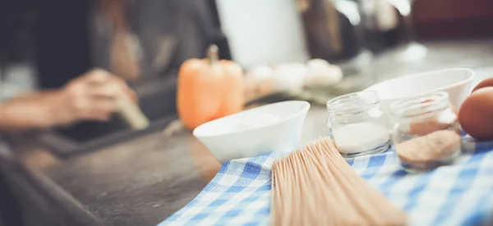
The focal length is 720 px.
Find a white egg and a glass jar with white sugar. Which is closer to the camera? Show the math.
White egg: pixel (290, 76), depth ≈ 109.8 cm
Glass jar with white sugar: pixel (357, 124), depth ≈ 68.1 cm
Comparison: 68.1 < 109.8
Answer: glass jar with white sugar
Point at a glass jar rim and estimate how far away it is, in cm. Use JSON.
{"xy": [420, 104], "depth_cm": 61.3}
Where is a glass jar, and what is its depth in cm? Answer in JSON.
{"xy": [425, 131], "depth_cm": 61.4}
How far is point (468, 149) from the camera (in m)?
0.60
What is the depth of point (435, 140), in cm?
59.9
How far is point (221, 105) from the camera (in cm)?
101.2
